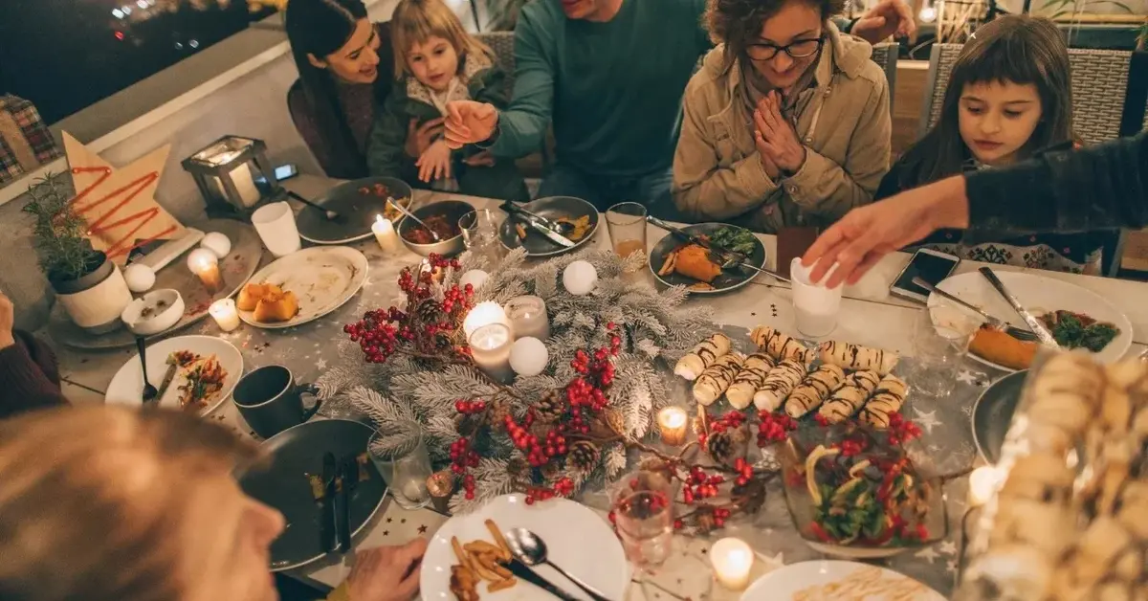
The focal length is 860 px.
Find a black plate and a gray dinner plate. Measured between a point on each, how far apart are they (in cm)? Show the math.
Black plate: pixel (298, 486), depth ≈ 114.2 cm
Gray dinner plate: pixel (348, 211), depth ≈ 171.8 cm
Offset across the image ≈ 43.6 cm
Depth offset = 171.8 - 114.2 = 57.6 cm
Total distance = √(offset across the image² + depth offset²) = √(43.6² + 57.6²) = 72.2 cm
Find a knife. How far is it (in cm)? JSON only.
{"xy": [327, 504], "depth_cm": 108.9}
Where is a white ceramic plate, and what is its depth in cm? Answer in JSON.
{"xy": [1039, 304], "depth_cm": 119.2}
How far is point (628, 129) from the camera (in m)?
2.020
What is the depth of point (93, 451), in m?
0.737
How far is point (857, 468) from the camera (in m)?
0.942
